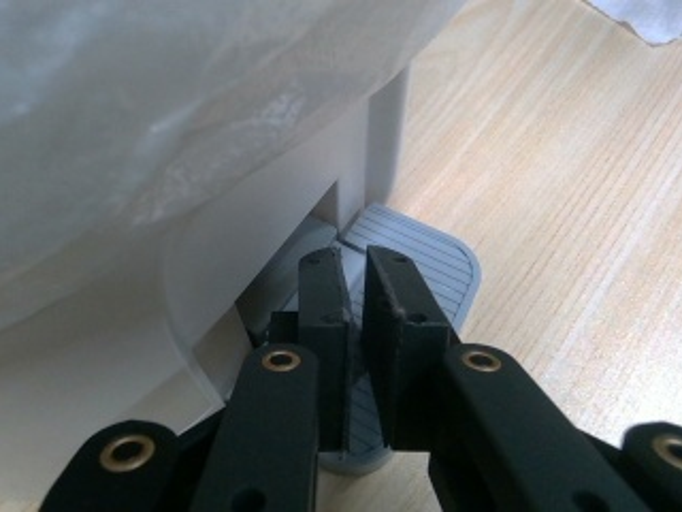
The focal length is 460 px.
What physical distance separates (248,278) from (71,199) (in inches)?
1.67

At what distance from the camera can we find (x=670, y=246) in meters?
0.14

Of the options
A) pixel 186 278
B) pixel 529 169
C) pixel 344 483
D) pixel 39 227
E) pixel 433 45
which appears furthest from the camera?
pixel 433 45

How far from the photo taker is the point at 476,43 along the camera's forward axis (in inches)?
8.12

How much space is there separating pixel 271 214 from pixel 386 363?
0.03 meters

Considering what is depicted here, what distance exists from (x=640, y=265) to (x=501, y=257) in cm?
3.7

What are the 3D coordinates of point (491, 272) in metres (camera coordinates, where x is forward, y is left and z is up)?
(0.136, -0.043, -0.005)

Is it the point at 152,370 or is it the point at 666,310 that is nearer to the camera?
the point at 152,370

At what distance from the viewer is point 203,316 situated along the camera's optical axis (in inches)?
2.78

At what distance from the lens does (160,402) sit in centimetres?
7.3

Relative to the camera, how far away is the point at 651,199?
0.487ft

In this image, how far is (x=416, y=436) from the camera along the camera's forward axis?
73 millimetres

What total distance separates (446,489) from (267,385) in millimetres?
28

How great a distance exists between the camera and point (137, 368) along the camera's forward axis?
6.3cm

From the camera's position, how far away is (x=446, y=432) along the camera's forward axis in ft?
0.21

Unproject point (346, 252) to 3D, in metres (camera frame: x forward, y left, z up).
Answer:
(0.115, -0.001, 0.001)

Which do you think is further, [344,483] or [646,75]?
[646,75]
